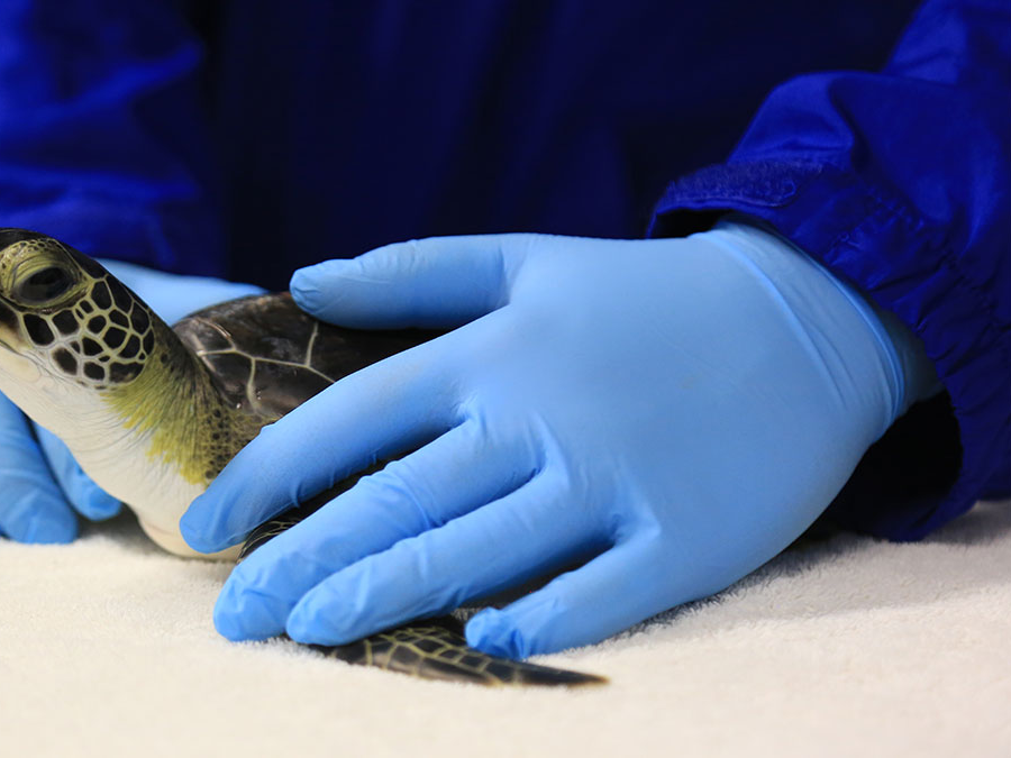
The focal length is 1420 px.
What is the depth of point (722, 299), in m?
0.364
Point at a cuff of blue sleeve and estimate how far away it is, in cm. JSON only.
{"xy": [901, 288], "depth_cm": 36.9}
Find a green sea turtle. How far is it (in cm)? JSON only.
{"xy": [173, 402], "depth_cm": 36.4}
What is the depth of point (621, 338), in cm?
34.9
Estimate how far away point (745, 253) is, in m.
0.381
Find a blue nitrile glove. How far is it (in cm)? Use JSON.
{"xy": [559, 435], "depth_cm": 33.3}
